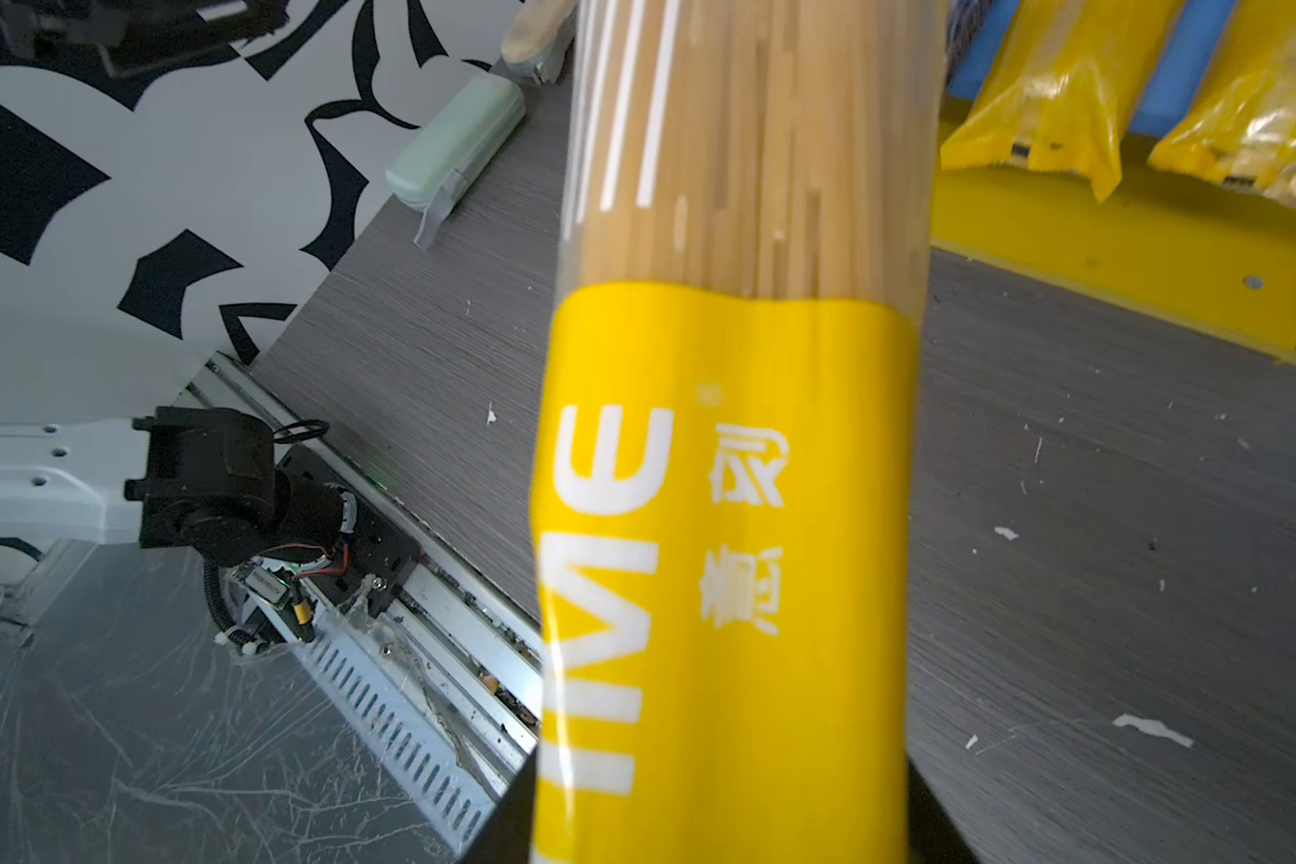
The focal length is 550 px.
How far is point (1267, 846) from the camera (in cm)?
26.4
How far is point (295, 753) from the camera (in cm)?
41.5
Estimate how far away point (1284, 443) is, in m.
0.323
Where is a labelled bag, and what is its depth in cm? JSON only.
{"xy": [1086, 40], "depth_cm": 23.9}
